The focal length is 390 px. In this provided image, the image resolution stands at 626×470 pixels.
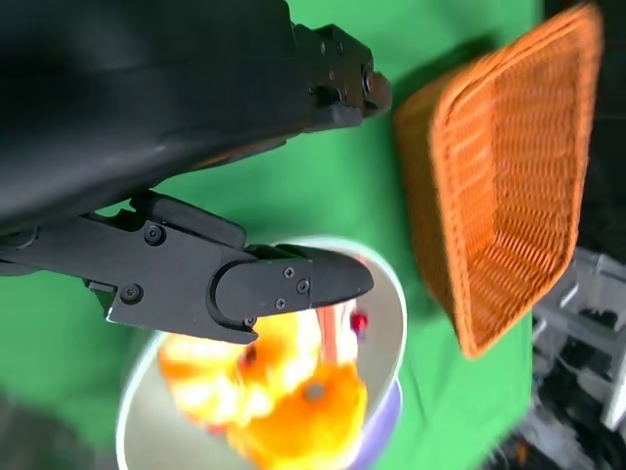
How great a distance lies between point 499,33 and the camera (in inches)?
14.61

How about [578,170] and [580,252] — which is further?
[580,252]

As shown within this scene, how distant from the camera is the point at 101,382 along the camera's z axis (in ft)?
0.891

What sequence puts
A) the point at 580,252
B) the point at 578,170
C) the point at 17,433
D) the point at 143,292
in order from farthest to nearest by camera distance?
the point at 580,252 → the point at 578,170 → the point at 17,433 → the point at 143,292

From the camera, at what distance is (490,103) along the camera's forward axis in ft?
1.276

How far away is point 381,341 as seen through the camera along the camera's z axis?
304 mm

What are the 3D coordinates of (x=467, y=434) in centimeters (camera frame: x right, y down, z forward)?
(26.6, 36.1, 68.9)

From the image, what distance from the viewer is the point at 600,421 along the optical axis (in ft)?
5.294

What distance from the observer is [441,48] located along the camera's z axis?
1.114 feet

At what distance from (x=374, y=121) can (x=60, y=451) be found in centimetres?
34.9

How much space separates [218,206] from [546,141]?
33.3cm

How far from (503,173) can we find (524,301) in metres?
0.147

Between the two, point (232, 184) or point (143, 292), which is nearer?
point (143, 292)

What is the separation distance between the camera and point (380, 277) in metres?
0.271

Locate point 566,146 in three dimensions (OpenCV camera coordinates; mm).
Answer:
(246, -88, 379)

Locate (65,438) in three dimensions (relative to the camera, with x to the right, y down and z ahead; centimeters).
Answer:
(-18.3, 14.6, 27.2)

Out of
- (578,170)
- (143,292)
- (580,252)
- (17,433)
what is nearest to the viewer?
(143,292)

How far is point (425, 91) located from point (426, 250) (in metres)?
0.153

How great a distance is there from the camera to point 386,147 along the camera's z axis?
0.346 m

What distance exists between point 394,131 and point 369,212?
0.077m

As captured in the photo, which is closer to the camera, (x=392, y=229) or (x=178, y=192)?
(x=178, y=192)

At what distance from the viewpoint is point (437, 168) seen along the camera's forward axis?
267 millimetres

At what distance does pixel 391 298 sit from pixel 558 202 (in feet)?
0.855
